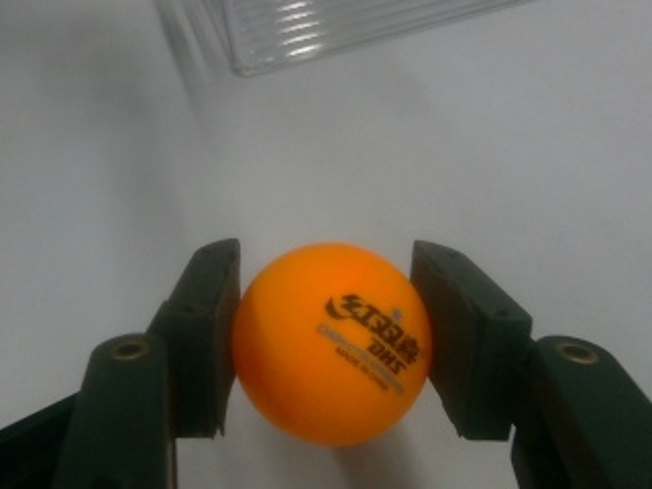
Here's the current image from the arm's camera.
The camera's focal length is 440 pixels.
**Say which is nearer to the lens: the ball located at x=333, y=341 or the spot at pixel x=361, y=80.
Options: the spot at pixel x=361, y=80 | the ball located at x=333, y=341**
the ball located at x=333, y=341

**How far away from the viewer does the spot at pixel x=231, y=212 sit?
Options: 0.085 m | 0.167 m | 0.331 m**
0.167 m

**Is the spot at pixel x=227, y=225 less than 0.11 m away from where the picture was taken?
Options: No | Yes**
No

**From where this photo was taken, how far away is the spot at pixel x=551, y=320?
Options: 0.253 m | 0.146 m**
0.146 m

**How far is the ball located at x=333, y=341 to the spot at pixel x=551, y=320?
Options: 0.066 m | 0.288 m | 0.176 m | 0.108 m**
0.108 m

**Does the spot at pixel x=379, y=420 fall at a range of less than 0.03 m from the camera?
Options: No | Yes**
No

